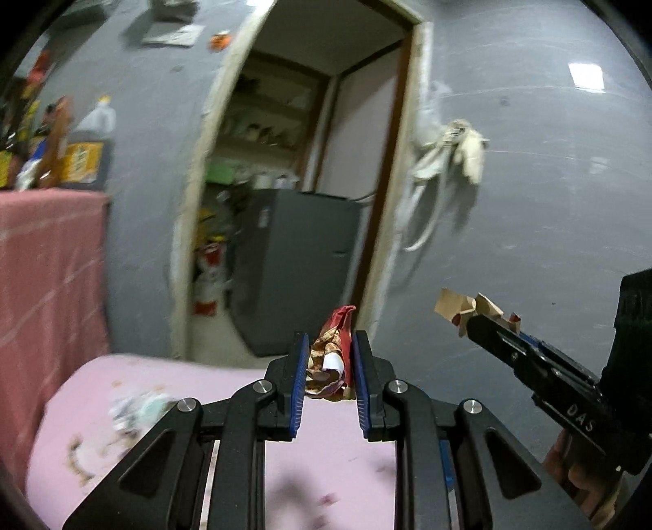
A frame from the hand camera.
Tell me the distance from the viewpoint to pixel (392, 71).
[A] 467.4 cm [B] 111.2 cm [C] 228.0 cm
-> B
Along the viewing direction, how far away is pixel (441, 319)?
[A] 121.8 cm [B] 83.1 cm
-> B
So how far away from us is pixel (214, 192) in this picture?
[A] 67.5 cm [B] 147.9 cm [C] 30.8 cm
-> B
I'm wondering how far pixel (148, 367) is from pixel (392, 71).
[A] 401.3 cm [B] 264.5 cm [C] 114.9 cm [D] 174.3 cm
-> D
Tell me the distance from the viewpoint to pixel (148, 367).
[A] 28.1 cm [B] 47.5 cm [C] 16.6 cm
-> A
